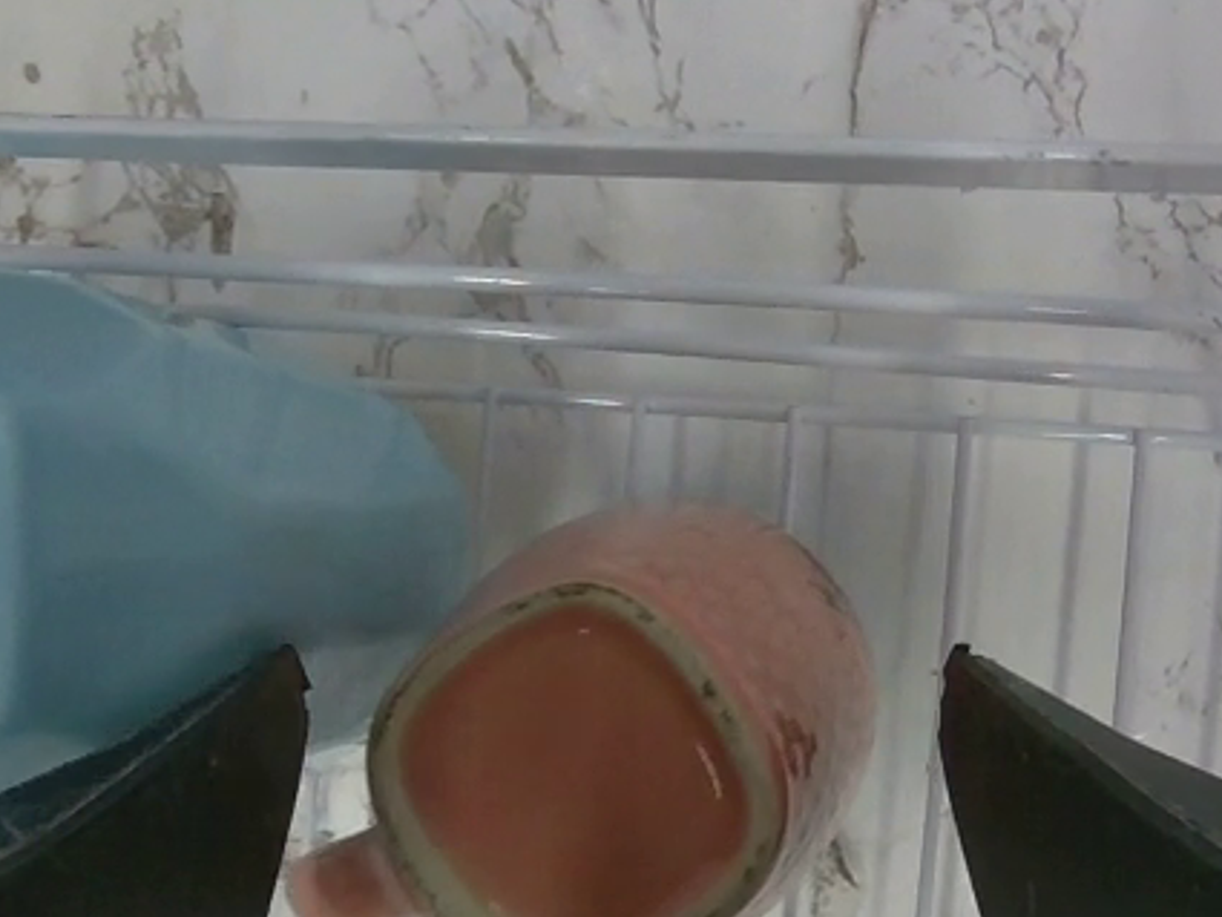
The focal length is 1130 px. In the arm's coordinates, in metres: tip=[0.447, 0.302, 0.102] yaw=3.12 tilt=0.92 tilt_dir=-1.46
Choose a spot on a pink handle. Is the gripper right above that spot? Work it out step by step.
Pink handle: at (346, 892)
Where the gripper would land: (618, 685)
Gap right in the image ≈ -0.029 m
Gap up in the image ≈ -0.023 m
Image right, in the arm's axes = (cos(yaw), sin(yaw)) = (cos(3.12), sin(3.12)) = (-1.000, 0.022)
Image up, in the arm's axes = (-sin(yaw), cos(yaw)) = (-0.022, -1.000)
Move = gap right × image right + gap up × image up = -0.029 × (-1.000, 0.022) + (-0.023) × (-0.022, -1.000) = (0.030, 0.022) m
Goal = tip + move = (0.447, 0.302) + (0.030, 0.022) = (0.477, 0.324) m
Distance to move = √(0.030² + 0.022²) = 0.037 m
Lined up (within 0.02 m)? 0.037 ≥ 0.02, so no
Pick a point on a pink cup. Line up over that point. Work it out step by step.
Pink cup: at (628, 740)
Where the gripper would land: (618, 685)
Gap right in the image ≈ 0.005 m
Gap up in the image ≈ -0.004 m
Image right, in the arm's axes = (cos(yaw), sin(yaw)) = (cos(3.12), sin(3.12)) = (-1.000, 0.022)
Image up, in the arm's axes = (-sin(yaw), cos(yaw)) = (-0.022, -1.000)
Move = gap right × image right + gap up × image up = 0.005 × (-1.000, 0.022) + (-0.004) × (-0.022, -1.000) = (-0.005, 0.004) m
Goal = tip + move = (0.447, 0.302) + (-0.005, 0.004) = (0.442, 0.306) m
Distance to move = √((-0.005)² + 0.004²) = 0.006 m
Already lined up (within 0.02 m)? 0.006 < 0.02, so yes
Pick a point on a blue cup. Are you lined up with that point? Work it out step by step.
Blue cup: at (21, 504)
Where the gripper would land: (618, 685)
Gap right in the image ≈ -0.052 m
Gap up in the image ≈ 0.022 m
Image right, in the arm's axes = (cos(yaw), sin(yaw)) = (cos(3.12), sin(3.12)) = (-1.000, 0.022)
Image up, in the arm's axes = (-sin(yaw), cos(yaw)) = (-0.022, -1.000)
Move = gap right × image right + gap up × image up = -0.052 × (-1.000, 0.022) + 0.022 × (-0.022, -1.000) = (0.052, -0.023) m
Goal = tip + move = (0.447, 0.302) + (0.052, -0.023) = (0.499, 0.279) m
Distance to move = √(0.052² + (-0.023)²) = 0.057 m
Lined up (within 0.02 m)? 0.057 ≥ 0.02, so no
